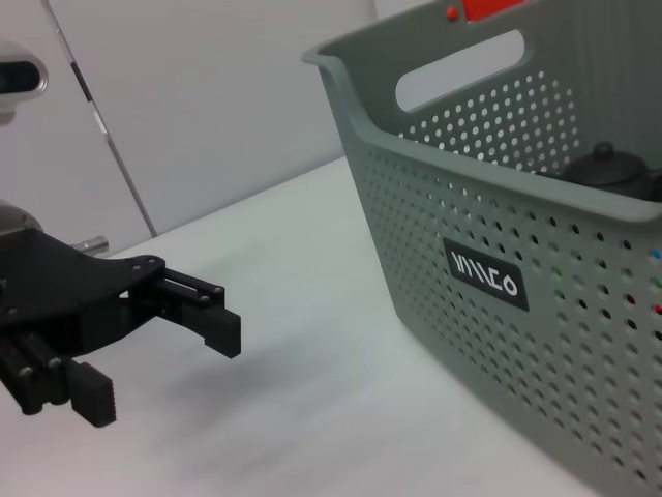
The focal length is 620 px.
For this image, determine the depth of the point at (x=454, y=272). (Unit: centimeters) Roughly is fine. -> It's about 31 cm away.
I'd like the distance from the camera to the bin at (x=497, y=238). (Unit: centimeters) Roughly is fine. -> Roughly 26 cm.
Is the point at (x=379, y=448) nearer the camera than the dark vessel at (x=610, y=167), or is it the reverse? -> I'd say the point at (x=379, y=448).
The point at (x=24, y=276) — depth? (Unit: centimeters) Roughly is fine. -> Estimated at 30 cm.
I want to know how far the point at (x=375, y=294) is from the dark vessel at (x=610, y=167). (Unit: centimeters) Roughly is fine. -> About 19 cm, straight-line.
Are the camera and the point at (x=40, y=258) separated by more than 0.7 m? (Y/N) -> N
